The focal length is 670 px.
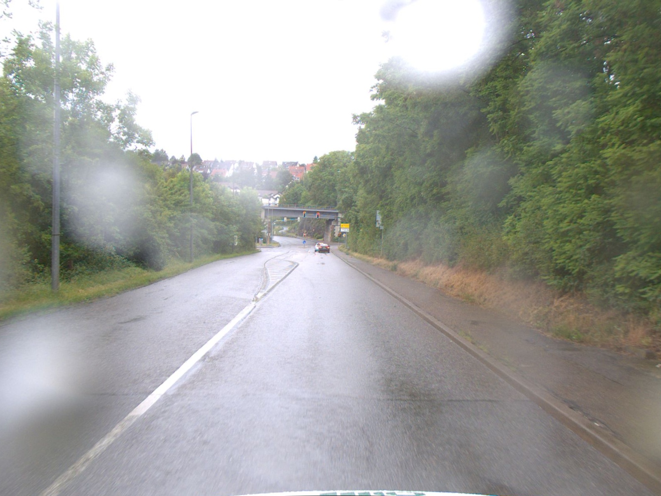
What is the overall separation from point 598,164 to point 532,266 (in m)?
3.78

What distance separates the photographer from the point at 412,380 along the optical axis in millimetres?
7573

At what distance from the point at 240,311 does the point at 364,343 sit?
4763 millimetres

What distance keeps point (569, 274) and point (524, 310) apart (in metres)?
1.42

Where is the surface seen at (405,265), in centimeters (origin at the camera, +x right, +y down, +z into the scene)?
(418, 91, 3691)

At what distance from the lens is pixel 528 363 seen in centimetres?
843

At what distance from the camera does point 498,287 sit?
708 inches

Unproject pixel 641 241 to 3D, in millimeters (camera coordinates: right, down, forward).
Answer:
(4877, -103, 10408)

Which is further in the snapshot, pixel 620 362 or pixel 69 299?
pixel 69 299

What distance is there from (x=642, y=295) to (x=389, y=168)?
34.2 meters

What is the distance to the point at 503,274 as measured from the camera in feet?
59.4

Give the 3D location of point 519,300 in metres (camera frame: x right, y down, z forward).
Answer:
(4.47, 1.19, 15.75)

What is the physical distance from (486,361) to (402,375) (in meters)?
1.38

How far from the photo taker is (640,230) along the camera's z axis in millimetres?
10544

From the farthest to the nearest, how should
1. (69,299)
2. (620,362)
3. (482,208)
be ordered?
(482,208), (69,299), (620,362)

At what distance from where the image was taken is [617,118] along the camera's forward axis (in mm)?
10999

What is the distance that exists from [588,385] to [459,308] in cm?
840

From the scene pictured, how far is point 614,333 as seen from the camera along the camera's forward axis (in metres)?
10.6

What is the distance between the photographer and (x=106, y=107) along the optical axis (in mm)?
24279

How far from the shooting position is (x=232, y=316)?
13554mm

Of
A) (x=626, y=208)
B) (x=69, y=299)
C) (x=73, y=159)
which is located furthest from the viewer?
(x=73, y=159)

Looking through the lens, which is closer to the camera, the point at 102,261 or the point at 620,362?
the point at 620,362

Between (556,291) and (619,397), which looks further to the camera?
(556,291)
